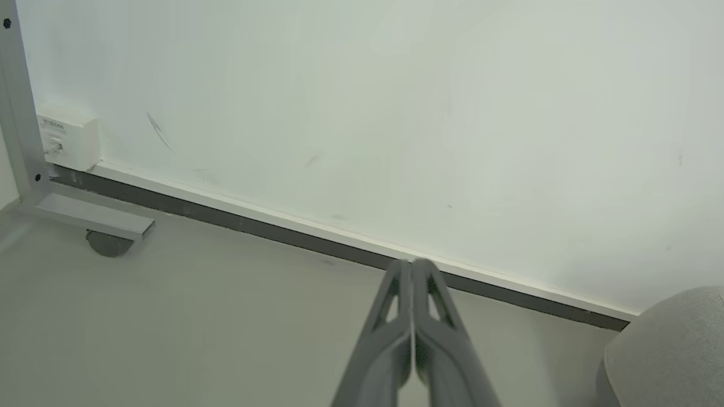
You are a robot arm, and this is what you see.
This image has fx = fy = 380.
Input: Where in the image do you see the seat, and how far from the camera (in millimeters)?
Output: (714,405), 402 mm
